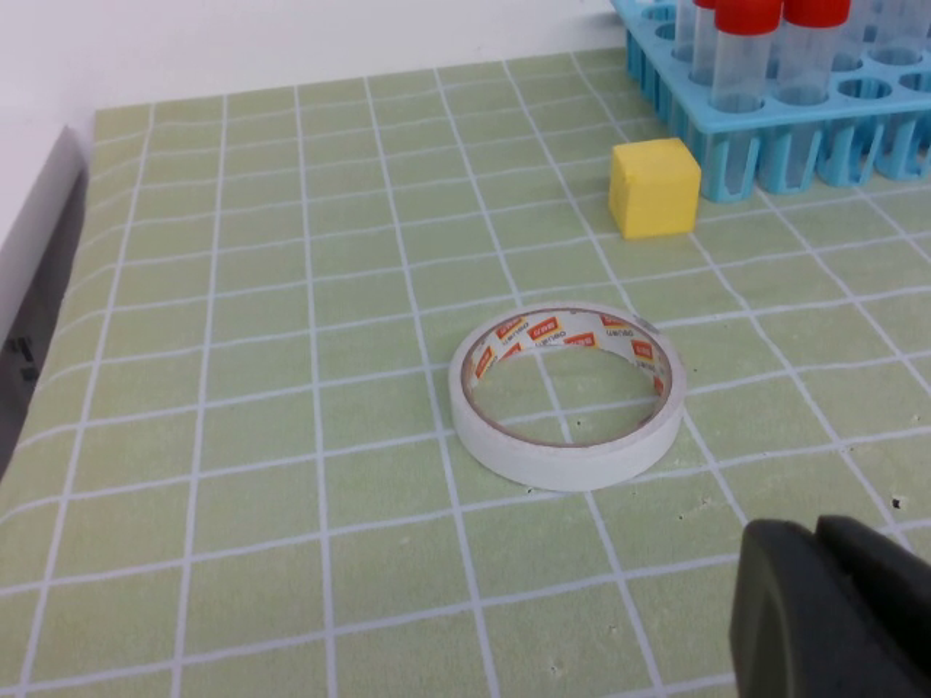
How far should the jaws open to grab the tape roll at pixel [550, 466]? Around 9.1 centimeters
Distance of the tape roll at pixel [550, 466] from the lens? Around 33.0 centimeters
